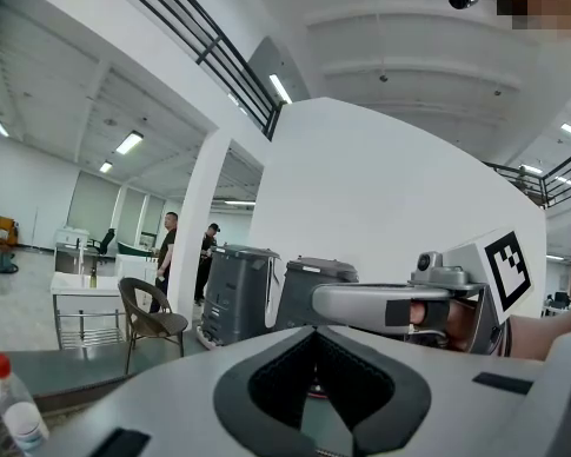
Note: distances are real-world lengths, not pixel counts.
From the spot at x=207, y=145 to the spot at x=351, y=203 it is 5.9 ft.
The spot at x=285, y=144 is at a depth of 8.7 ft.
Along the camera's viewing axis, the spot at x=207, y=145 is 6.4 ft out.
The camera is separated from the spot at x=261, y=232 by 8.0 ft.
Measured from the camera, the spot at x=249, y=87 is 7.9 ft away.
